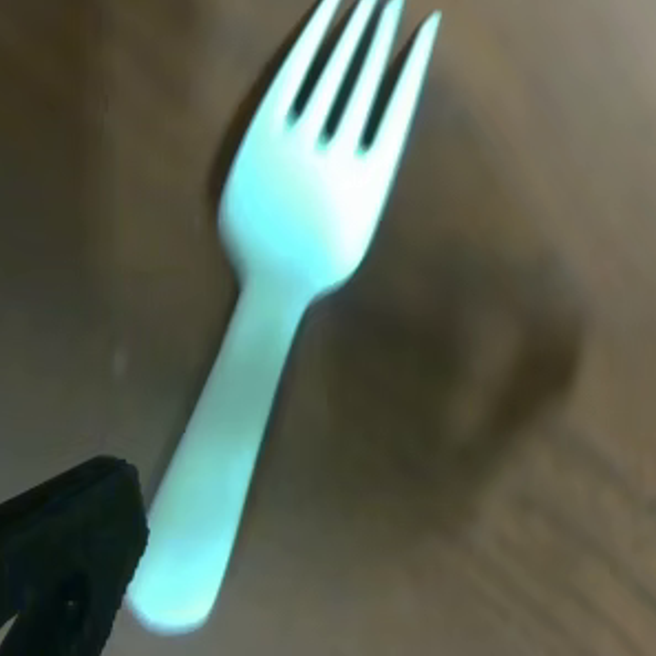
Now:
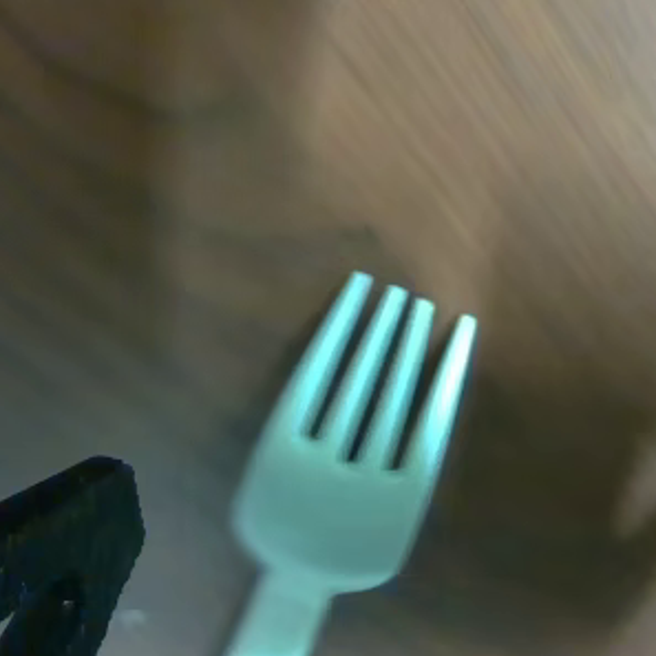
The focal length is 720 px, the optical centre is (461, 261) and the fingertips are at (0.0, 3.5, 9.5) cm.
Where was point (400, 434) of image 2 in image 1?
[371, 120]
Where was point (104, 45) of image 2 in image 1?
out of view
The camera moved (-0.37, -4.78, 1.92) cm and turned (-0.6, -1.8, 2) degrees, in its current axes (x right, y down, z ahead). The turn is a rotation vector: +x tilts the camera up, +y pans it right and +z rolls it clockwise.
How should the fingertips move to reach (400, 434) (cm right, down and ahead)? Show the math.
In image 1: (371, 120)
Lens distortion: small
Without the rotation = (371, 120) rotated by (0.6, 1.8, -2) degrees = (389, 115)
Disparity in y = 115 - 434 = -319 px
Pixels from centre = 115 - 261 = -146 px
Depth = (focal length * move down - pixels from centre * move ahead) / disparity = (720 * (-4.78) - (-146) * 1.92) / (-319) = (-3441.6 - (-280.32)) / (-319) = -3161.28 / (-319) = 9.9 cm
Right of the camera = (x - centre x) * depth / focal length = (400 - 461) * 9.9 / 720 = -0.8 cm
Down from the camera = (y - centre y) * depth / focal length = (434 - 261) * 9.9 / 720 = 2.4 cm
From the fingertips = (right, down, depth) - fingertips = (-0.8, 2.4, 9.9) - (0.0, 3.5, 9.5) = (-0.8, -1.1, 0.4) cm
Between the fingers? maybe
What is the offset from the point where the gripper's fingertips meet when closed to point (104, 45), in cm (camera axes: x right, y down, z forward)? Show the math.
In image 1: out of view, so can't triangulate
Estimated depth ~ 8.6 cm
Right of the camera = (x - centre x) * depth / focal length = (104 - 461) * 8.6 / 720 = -4.3 cm
Down from the camera = (y - centre y) * depth / focal length = (45 - 261) * 8.6 / 720 = -2.6 cm
From the fingertips = (right, down, depth) - fingertips = (-4.3, -2.6, 8.6) - (0.0, 3.5, 9.5) = (-4.3, -6.1, -0.9) cm
Between the fingers? no
